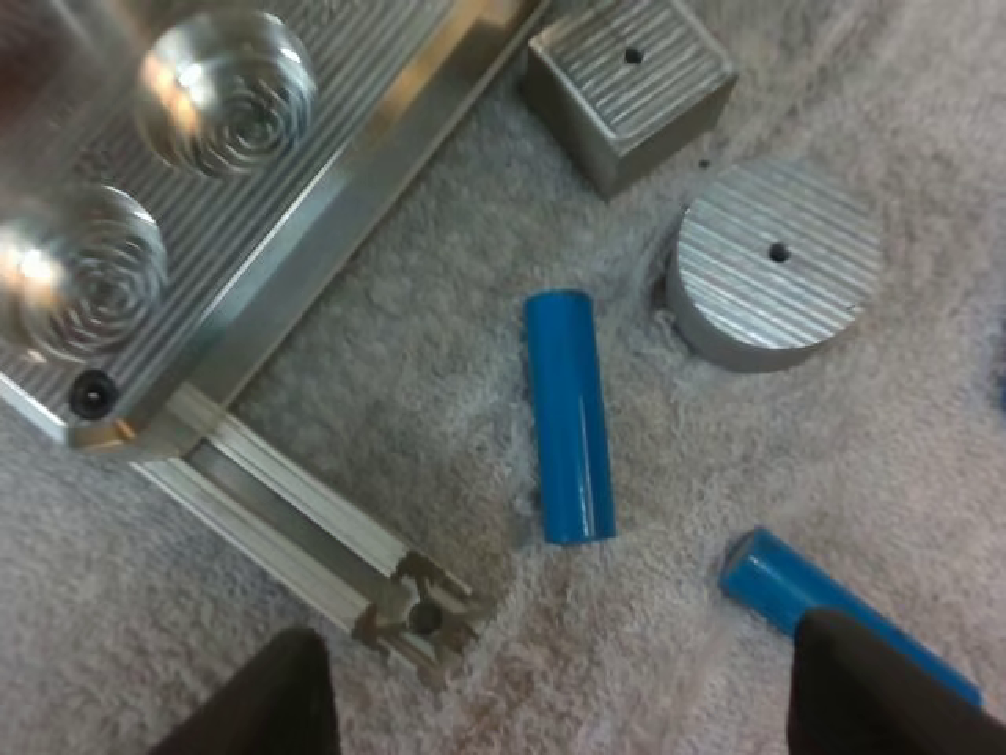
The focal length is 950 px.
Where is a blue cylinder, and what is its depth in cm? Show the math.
Location: (574, 467)
Edges: (555, 291), (582, 542)
Span in pixels = sqrt((582 - 555)^2 + (542 - 291)^2) = 252 px
Actual span: about 6.5 cm
Depth = focal length * actual span / span in pixels = 950 * 6.5 / 252 = 24.5 cm
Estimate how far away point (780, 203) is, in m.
0.239
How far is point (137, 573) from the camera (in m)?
0.251
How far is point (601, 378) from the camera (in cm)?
25.9
